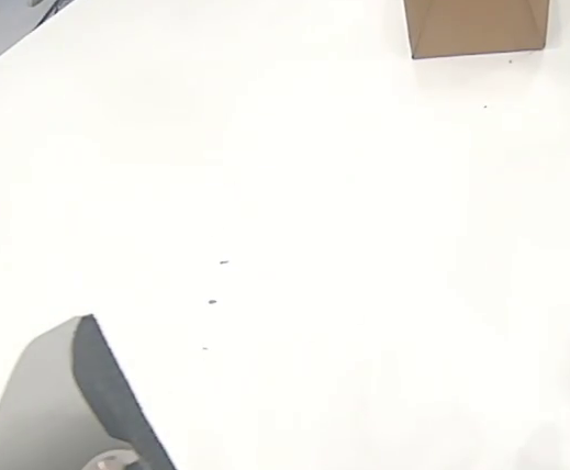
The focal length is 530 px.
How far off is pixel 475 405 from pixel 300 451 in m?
0.065

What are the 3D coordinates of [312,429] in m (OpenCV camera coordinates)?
(0.009, 0.070, 0.186)

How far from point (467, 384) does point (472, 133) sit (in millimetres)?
147

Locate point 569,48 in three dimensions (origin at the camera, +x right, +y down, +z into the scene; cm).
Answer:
(16.5, -11.2, 30.2)

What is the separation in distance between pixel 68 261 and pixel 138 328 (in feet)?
0.232

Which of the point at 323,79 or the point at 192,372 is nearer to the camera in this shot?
the point at 192,372

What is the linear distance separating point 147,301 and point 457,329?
0.143 meters

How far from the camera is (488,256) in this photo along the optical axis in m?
0.215

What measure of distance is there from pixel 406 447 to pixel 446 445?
1.4 cm

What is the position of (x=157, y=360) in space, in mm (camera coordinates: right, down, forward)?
(-54, 53, 231)

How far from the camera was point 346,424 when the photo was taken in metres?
0.183

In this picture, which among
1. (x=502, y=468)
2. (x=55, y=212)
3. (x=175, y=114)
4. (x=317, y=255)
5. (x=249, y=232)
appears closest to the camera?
(x=502, y=468)

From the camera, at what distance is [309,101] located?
1.103ft

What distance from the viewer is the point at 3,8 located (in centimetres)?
286.7

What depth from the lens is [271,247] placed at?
259mm

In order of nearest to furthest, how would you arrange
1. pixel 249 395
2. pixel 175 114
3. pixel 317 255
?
pixel 249 395 → pixel 317 255 → pixel 175 114

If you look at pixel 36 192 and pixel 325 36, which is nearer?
pixel 36 192

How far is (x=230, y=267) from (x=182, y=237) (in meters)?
0.038

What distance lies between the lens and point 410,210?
24.8cm

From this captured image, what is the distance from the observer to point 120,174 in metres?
0.339

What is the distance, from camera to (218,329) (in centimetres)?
23.3

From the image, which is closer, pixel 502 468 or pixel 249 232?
pixel 502 468

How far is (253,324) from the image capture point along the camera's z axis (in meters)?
0.229
